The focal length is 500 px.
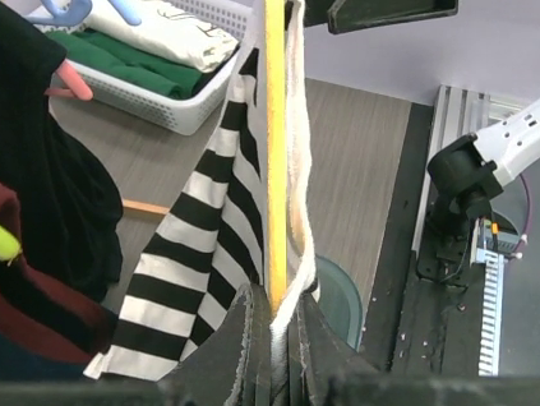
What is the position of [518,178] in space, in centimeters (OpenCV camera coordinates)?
(39.4, -3.9, 78.0)

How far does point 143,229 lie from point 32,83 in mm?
424

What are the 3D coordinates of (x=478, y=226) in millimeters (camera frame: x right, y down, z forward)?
(304, 35, 720)

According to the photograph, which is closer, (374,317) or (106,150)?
(374,317)

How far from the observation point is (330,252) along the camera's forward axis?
27.36 inches

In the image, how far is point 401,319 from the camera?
0.634m

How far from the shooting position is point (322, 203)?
0.747 meters

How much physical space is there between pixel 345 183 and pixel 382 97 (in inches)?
8.56

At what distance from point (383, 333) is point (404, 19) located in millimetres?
436

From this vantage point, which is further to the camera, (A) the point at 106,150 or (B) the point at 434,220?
(A) the point at 106,150

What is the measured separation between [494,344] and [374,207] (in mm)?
252

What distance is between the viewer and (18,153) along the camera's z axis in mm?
350

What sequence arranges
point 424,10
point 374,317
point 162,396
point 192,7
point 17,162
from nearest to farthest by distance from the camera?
point 162,396
point 424,10
point 17,162
point 374,317
point 192,7

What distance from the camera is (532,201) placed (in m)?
0.756

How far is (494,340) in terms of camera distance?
0.615m

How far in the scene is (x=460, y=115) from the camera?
862mm

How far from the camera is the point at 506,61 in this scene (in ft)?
2.739

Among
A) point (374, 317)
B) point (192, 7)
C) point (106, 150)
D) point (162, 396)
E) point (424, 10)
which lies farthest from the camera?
point (192, 7)

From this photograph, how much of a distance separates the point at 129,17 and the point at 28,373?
0.242m

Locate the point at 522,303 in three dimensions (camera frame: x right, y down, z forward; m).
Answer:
(0.338, 0.134, 0.648)

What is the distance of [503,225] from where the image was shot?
723 millimetres

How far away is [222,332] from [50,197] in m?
0.338

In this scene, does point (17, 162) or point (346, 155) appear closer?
point (17, 162)
